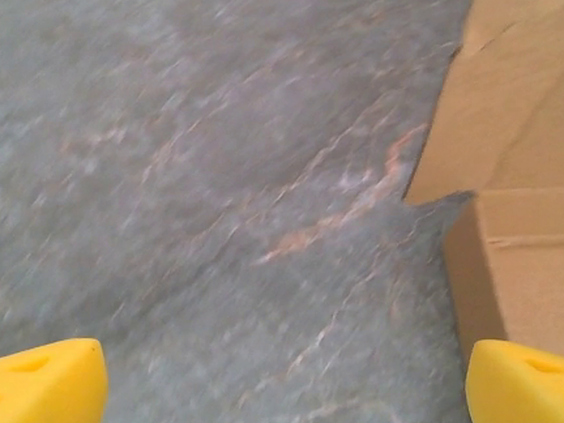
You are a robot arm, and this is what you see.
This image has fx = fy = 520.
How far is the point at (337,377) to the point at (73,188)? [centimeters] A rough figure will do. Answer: 18 centimeters
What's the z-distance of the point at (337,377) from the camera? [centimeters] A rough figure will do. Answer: 25 centimeters
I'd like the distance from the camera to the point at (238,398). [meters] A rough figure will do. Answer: 0.25 meters
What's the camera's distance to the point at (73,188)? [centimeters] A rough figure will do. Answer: 29 centimeters
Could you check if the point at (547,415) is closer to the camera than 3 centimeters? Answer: no
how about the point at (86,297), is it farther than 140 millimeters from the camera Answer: yes
